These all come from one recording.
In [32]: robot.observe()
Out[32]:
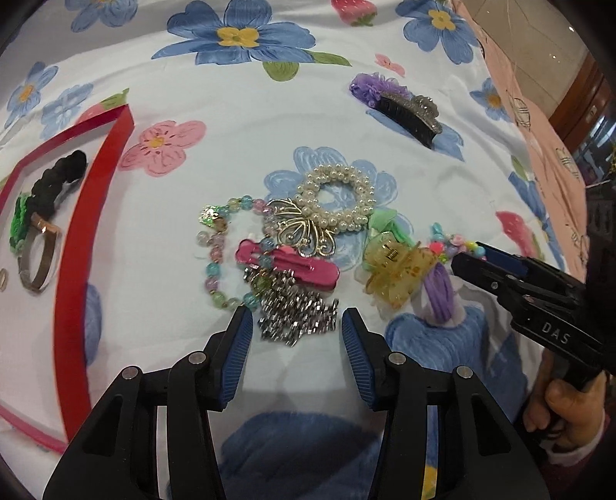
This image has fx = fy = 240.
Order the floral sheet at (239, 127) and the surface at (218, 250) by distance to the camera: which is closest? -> the surface at (218, 250)
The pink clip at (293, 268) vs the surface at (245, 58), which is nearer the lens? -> the pink clip at (293, 268)
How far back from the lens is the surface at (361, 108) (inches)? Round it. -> 9 inches
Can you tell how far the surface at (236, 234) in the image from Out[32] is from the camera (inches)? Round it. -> 6 inches
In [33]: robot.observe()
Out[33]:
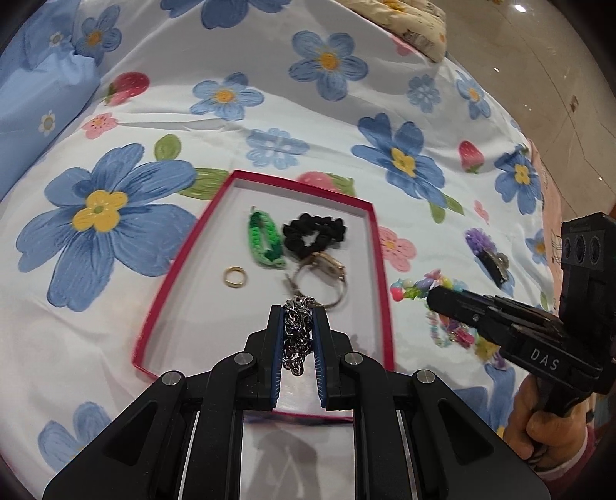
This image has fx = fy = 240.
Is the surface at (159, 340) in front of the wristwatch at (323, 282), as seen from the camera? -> yes
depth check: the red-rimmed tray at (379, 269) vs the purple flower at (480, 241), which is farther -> the purple flower
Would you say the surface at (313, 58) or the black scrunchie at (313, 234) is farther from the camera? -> the surface at (313, 58)
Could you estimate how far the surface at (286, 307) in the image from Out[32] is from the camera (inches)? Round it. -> 5 inches
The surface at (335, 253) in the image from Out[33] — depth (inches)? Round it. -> 12 inches
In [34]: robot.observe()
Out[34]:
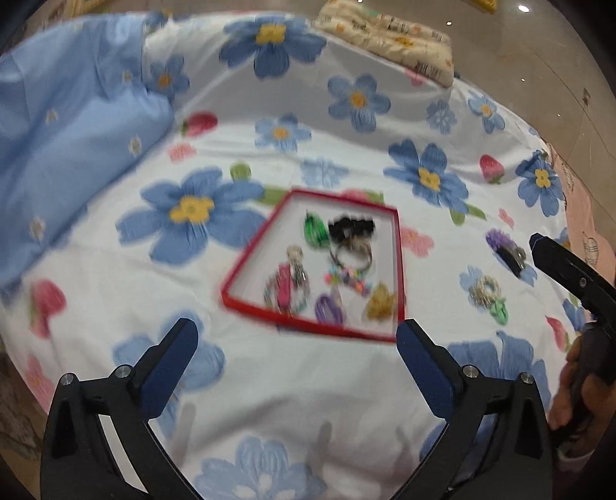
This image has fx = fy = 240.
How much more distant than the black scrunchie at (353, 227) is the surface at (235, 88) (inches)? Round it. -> 5 inches
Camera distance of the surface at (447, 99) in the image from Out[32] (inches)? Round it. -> 15 inches
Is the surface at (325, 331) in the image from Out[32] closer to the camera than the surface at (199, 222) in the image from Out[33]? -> yes
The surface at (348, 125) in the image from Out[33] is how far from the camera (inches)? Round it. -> 19 inches
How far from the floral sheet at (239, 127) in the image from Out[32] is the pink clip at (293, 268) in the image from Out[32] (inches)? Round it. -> 5 inches
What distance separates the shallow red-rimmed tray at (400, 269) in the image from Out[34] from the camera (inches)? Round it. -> 12 inches
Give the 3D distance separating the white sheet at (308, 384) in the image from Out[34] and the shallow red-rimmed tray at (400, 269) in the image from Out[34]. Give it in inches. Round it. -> 8 inches
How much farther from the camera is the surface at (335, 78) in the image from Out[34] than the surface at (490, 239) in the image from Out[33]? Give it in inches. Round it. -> 3 inches
